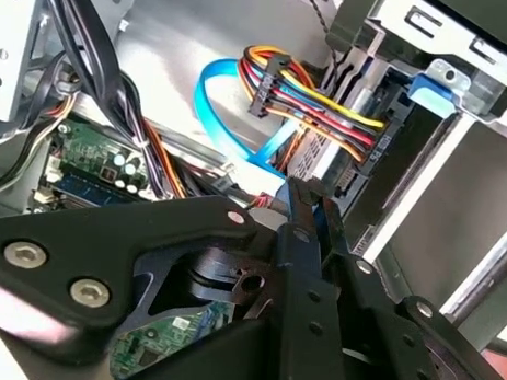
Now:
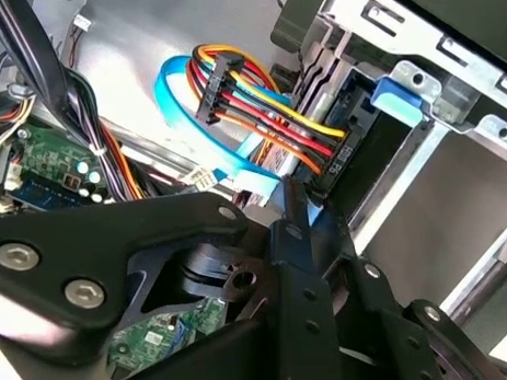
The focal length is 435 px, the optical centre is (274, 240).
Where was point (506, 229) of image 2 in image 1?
out of view
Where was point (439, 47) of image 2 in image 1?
[471, 47]
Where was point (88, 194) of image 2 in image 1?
[123, 185]
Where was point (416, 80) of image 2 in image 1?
[448, 76]
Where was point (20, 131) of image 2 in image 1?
[60, 126]
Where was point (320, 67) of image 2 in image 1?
[350, 64]
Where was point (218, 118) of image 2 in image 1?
[267, 112]
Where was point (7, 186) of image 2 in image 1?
[49, 178]
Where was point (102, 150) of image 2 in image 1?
[145, 143]
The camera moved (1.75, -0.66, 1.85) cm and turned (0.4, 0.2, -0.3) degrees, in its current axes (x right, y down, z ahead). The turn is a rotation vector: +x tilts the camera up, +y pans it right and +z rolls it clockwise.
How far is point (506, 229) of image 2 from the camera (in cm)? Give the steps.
Same point in image 1: out of view, so can't triangulate
Estimated depth ≈ 15.6 cm
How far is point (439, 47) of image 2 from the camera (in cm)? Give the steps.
Same point in image 1: (471, 47)
Lens distortion: small
Without the rotation = (471, 47) rotated by (-0.4, -0.2, 0.3) degrees = (470, 52)
Parallax in x = 470 − 439 = 31 px
Pixels from centre = 470 − 274 = 196 px
Depth = (focal length × move right − pixels from centre × move ahead) / parallax = (435 × 1.75 − 196 × 1.85) / 31 = (761.25 − 362.6) / 31 = 398.65 / 31 = 12.9 cm
